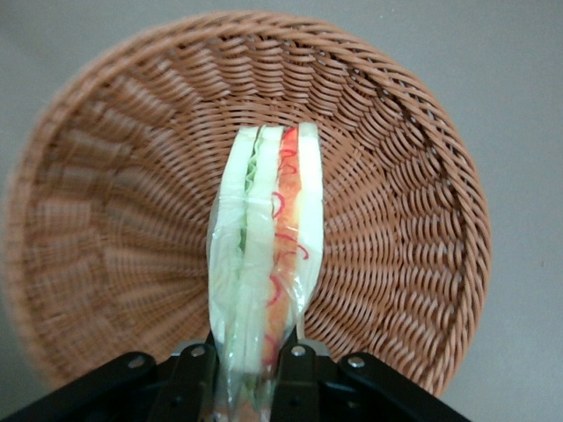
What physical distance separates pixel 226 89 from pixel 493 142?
0.657ft

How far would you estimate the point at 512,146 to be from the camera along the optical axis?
0.838 ft

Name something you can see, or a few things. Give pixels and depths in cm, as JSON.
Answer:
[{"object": "sandwich", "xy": [268, 254], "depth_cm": 15.0}, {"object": "basket", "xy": [115, 221], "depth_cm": 24.2}]

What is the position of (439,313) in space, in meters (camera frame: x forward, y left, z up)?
(0.221, -0.101, -0.064)

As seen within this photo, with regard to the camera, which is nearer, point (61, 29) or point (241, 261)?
point (241, 261)

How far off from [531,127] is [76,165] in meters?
0.32

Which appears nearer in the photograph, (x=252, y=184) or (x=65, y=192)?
(x=252, y=184)

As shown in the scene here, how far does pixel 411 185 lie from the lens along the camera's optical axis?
0.23m

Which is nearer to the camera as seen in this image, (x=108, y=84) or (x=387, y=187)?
(x=108, y=84)

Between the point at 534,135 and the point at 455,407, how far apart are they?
0.740ft

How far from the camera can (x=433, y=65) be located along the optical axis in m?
0.25

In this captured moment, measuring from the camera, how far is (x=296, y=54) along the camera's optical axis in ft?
0.65

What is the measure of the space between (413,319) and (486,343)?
0.290ft

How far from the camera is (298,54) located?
19.7 cm

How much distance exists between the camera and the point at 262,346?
5.23 inches

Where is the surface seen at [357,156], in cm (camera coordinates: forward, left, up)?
(23.8, -5.1, 4.1)

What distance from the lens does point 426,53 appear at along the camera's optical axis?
245mm

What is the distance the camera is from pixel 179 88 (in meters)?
0.22
